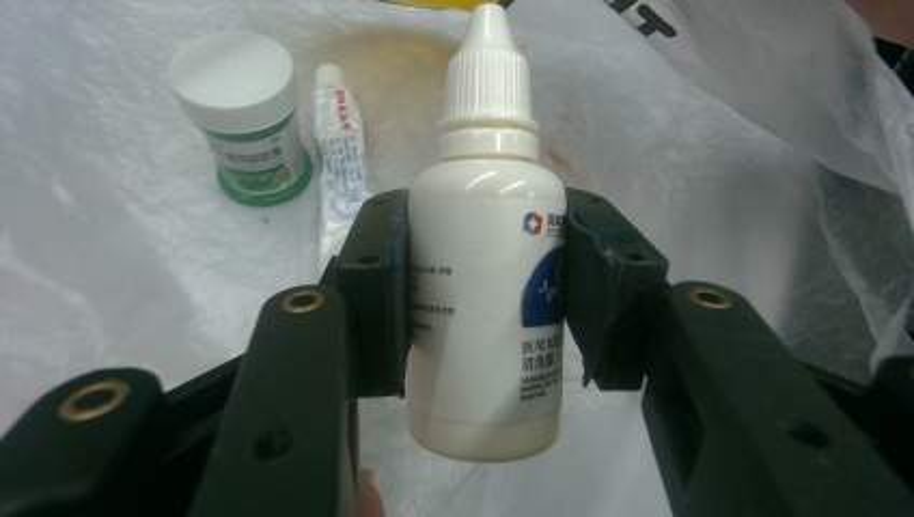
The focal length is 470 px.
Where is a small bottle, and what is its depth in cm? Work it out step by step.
Pixel: (486, 199)
Endpoints: (410, 232), (563, 232)
Size in pixels = 563 - 410 = 153 px
Real size: about 2.6 cm
Distance from the camera = focal length * real size / size in pixels = 470 * 2.6 / 153 = 8.0 cm
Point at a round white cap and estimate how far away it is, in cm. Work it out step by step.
Pixel: (229, 70)
Endpoints: (171, 82), (294, 82)
Size in pixels = 294 - 171 = 123 px
Real size: about 3.9 cm
Distance from the camera = focal length * real size / size in pixels = 470 * 3.9 / 123 = 14.9 cm
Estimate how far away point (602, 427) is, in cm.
17.0
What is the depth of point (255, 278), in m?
0.178
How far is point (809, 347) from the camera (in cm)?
19.9
